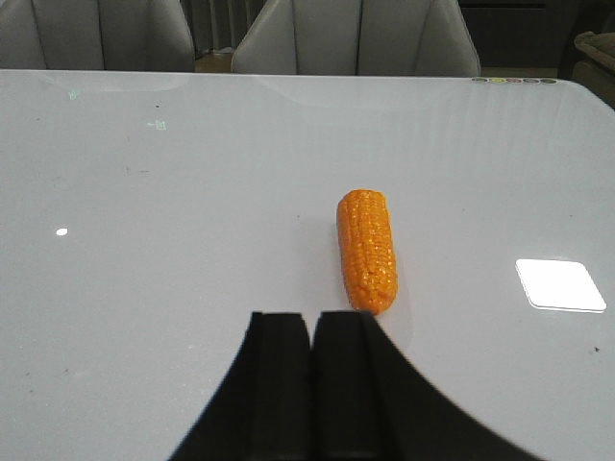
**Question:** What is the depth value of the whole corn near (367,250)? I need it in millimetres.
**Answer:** About 345 millimetres.

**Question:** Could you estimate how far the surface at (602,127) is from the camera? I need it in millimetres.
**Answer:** About 636 millimetres.

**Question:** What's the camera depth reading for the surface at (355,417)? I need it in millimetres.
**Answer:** About 81 millimetres.

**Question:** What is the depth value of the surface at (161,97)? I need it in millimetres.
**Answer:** About 746 millimetres.

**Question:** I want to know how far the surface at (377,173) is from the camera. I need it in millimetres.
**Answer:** About 529 millimetres.

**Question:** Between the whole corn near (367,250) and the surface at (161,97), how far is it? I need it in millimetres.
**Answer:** About 528 millimetres.

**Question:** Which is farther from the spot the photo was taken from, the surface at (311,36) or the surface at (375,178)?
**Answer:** The surface at (311,36).

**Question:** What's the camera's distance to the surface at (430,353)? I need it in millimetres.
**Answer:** About 314 millimetres.

